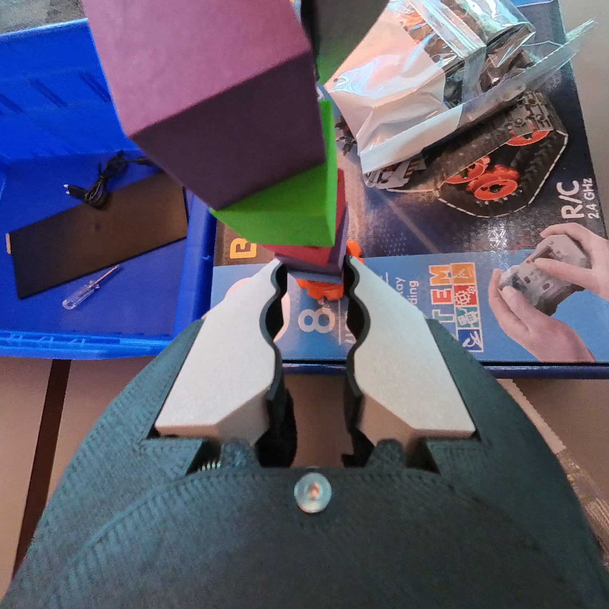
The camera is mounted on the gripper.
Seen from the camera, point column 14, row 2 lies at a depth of 61.2 inches.
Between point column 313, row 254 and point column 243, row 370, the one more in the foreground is point column 243, row 370.
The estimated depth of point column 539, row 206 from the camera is 5.9 inches.
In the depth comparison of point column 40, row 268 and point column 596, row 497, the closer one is point column 596, row 497.
